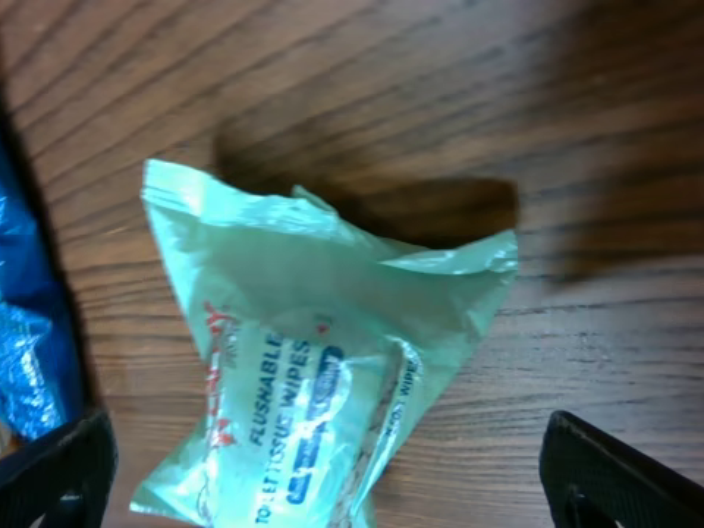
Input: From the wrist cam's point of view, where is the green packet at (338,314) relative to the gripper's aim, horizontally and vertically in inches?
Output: Right: 0.1 inches and up: 0.7 inches
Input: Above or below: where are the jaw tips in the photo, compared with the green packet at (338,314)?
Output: Below
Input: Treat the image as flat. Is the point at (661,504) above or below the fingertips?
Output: Below
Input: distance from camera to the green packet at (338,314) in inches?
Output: 4.1 inches
